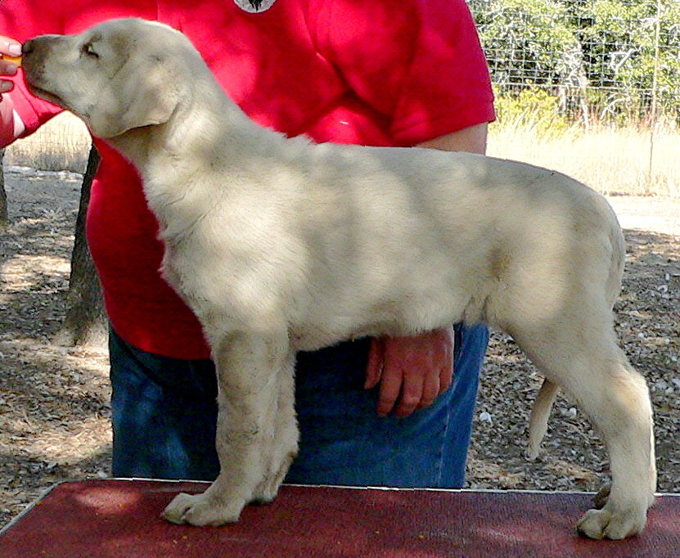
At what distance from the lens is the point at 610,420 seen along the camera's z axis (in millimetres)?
2082

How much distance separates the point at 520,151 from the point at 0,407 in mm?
9347

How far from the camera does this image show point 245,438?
211 cm

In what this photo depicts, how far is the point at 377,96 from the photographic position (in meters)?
2.34

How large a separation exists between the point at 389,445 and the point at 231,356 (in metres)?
0.74

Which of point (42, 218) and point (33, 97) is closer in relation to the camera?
point (33, 97)

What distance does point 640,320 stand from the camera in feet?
25.5

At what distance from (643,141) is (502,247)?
13.0 meters

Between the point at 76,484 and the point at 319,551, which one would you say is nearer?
the point at 319,551

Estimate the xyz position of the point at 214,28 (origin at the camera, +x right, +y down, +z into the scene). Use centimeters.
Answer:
(-28, -57, 236)

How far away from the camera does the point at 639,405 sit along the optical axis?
207 cm

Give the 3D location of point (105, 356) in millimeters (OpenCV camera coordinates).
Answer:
(-1470, 486, 6570)

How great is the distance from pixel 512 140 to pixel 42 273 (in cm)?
780

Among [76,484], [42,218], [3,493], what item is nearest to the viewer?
[76,484]

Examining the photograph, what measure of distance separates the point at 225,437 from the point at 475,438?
162 inches

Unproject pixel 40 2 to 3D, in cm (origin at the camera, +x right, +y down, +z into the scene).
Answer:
(-72, -66, 251)

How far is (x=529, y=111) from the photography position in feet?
50.9

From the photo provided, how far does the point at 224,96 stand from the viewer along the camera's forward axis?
220 cm

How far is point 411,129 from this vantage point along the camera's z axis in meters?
2.33

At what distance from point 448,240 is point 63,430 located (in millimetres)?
3973

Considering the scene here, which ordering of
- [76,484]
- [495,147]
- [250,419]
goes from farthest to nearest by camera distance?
[495,147] → [76,484] → [250,419]

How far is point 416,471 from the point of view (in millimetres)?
2721

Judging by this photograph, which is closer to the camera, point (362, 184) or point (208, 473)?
point (362, 184)
